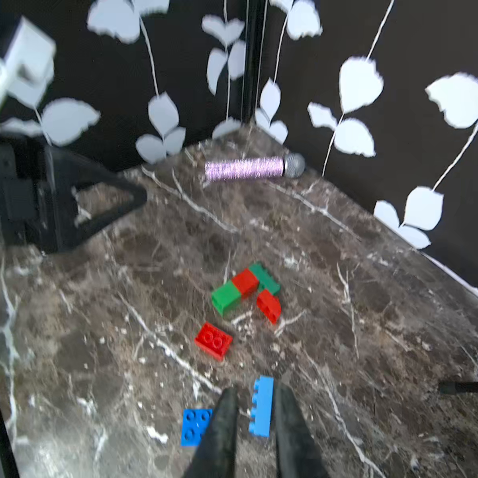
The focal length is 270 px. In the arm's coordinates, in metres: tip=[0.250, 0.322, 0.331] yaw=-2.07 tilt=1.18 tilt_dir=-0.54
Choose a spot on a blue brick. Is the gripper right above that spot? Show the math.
Blue brick: at (263, 385)
Where the gripper would land: (223, 466)
Offset right in the picture ≈ 0.046 m
Offset up in the picture ≈ 0.079 m
Picture right, in the arm's axes = (cos(yaw), sin(yaw)) = (cos(-2.07), sin(-2.07)) = (-0.479, -0.878)
Picture up, in the arm's axes = (-sin(yaw), cos(yaw)) = (0.878, -0.479)
Move = offset right * picture right + offset up * picture up = 0.046 * (-0.479, -0.878) + 0.079 * (0.878, -0.479) = (0.047, -0.078) m
New position = tip + move = (0.250, 0.322) + (0.047, -0.078) = (0.297, 0.244) m
Length of the move = sqrt(0.047^2 + (-0.078)^2) = 0.091 m
Lined up (within 0.02 m)? 0.091 >= 0.02, so no
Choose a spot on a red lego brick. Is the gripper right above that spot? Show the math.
Red lego brick: at (212, 339)
Where the gripper would land: (223, 466)
Offset right in the picture ≈ -0.028 m
Offset up in the picture ≈ 0.139 m
Picture right, in the arm's axes = (cos(yaw), sin(yaw)) = (cos(-2.07), sin(-2.07)) = (-0.479, -0.878)
Picture up, in the arm's axes = (-sin(yaw), cos(yaw)) = (0.878, -0.479)
Move = offset right * picture right + offset up * picture up = -0.028 * (-0.479, -0.878) + 0.139 * (0.878, -0.479) = (0.135, -0.042) m
New position = tip + move = (0.250, 0.322) + (0.135, -0.042) = (0.385, 0.280) m
Length of the move = sqrt(0.135^2 + (-0.042)^2) = 0.141 m
Lined up (within 0.02 m)? 0.141 >= 0.02, so no
